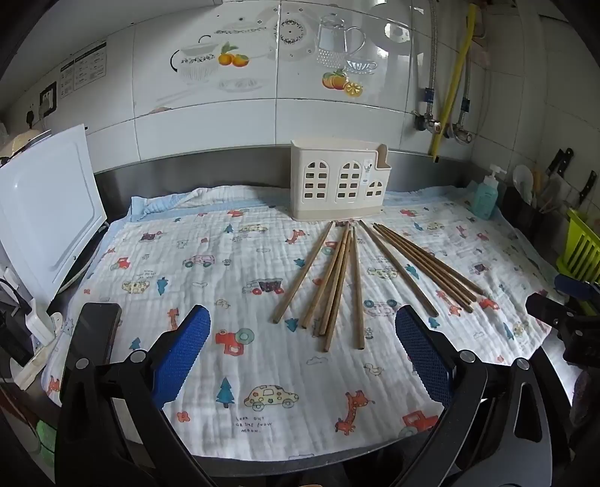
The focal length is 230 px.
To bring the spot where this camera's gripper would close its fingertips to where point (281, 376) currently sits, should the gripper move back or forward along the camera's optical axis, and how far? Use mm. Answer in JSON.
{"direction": "forward", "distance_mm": 71}

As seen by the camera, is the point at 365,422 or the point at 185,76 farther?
the point at 185,76

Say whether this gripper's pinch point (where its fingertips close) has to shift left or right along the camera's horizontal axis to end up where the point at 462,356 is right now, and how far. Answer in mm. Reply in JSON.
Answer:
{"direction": "right", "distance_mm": 58}

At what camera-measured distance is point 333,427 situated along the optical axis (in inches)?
6.20

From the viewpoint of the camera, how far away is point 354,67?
1.337ft

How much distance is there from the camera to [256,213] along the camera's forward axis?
0.45 metres

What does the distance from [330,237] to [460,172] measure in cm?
56.6

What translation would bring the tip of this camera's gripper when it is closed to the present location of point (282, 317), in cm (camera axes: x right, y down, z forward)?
(-2.3, 5.4, 13.3)

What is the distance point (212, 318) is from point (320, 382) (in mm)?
144

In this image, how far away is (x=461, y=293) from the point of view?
11.31 inches

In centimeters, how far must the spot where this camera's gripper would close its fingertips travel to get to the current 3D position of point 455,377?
9.2

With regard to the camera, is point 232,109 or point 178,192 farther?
point 178,192

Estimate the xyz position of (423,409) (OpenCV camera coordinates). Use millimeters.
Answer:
(122, 168, 162)

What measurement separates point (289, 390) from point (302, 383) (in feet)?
0.05

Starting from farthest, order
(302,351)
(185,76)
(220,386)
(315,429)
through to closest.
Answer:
(185,76) → (302,351) → (220,386) → (315,429)

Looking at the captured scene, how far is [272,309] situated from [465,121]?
2.508 ft

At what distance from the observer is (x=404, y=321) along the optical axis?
0.10m

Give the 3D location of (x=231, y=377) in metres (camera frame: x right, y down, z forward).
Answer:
(-0.070, 0.134, 0.193)

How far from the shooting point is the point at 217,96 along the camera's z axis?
0.39 metres

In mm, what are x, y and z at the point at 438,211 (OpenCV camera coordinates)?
(345, -80, 511)

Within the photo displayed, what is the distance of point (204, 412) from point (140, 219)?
42.9 centimetres

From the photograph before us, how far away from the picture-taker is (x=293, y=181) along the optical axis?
410mm

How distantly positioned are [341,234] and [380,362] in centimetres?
24.0

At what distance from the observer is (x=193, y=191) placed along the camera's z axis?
459 mm

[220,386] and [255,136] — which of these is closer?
[220,386]

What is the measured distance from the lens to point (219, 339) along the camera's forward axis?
0.749 feet

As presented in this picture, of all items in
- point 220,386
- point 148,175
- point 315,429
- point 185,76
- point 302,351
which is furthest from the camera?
point 148,175
